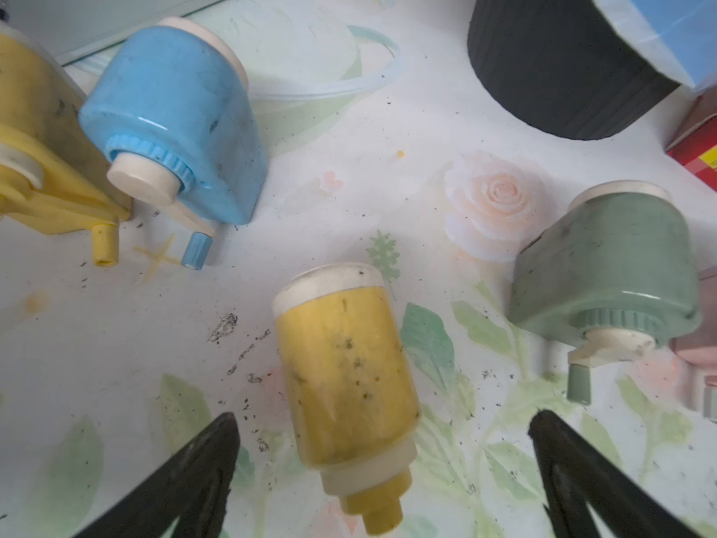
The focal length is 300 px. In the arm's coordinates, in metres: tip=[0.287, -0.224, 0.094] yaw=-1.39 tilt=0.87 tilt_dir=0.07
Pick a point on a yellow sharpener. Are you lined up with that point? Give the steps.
Yellow sharpener: at (36, 165)
Going straight down, the gripper lands at: (390, 431)
Error right in the picture ≈ -0.154 m
Error up in the picture ≈ 0.098 m
Picture right, in the arm's axes = (cos(yaw), sin(yaw)) = (cos(-1.39), sin(-1.39)) = (0.180, -0.984)
Picture up, in the arm's axes = (-sin(yaw), cos(yaw)) = (0.984, 0.180)
Move = error right × picture right + error up × picture up = -0.154 × (0.180, -0.984) + 0.098 × (0.984, 0.180) = (0.069, 0.169) m
New position = tip + move = (0.287, -0.224) + (0.069, 0.169) = (0.356, -0.055) m
Length of the move = √(0.069² + 0.169²) = 0.183 m
Lined up (within 0.02 m)? 0.183 ≥ 0.02, so no
